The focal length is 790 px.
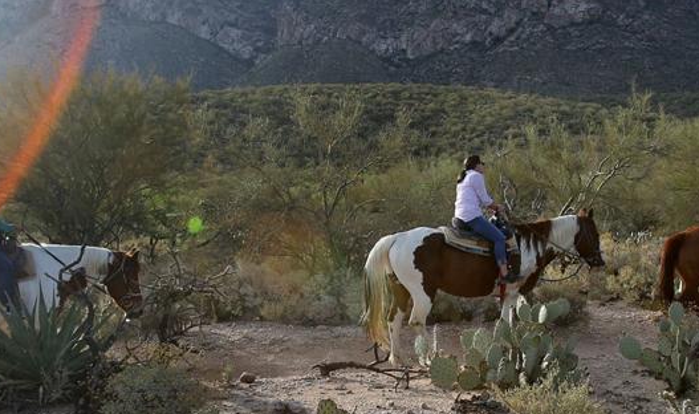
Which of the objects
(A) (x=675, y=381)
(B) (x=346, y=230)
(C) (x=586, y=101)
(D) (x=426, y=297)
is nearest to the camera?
(A) (x=675, y=381)

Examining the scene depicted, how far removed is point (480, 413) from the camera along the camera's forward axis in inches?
273

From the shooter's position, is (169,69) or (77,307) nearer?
(77,307)

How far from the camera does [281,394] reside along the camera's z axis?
795 centimetres

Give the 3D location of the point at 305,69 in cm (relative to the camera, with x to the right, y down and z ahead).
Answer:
(-351, -1105, 6632)

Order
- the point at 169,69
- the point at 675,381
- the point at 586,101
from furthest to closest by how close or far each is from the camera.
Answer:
the point at 169,69
the point at 586,101
the point at 675,381

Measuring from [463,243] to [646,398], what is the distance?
2.79 meters

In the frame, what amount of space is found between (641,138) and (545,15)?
49.0 metres

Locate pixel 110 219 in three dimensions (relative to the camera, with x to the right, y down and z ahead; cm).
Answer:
(-529, 32, 1792)

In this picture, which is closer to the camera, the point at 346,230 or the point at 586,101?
the point at 346,230

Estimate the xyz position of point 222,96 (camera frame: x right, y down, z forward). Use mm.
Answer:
(-6419, -5520, 41243)

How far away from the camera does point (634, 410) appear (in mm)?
7130

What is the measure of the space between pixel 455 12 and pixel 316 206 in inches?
2222

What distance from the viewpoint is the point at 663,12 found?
224ft

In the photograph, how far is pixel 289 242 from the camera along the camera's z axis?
55.5 ft

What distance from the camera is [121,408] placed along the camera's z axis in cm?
680

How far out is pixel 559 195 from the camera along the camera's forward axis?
2122 centimetres

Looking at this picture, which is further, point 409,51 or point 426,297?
point 409,51

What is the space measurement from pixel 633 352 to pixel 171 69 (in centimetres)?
6742

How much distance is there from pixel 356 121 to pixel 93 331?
455 inches

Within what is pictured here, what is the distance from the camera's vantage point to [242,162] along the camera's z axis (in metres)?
18.1

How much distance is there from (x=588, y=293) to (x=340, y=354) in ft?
15.6

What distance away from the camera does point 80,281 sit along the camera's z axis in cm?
909
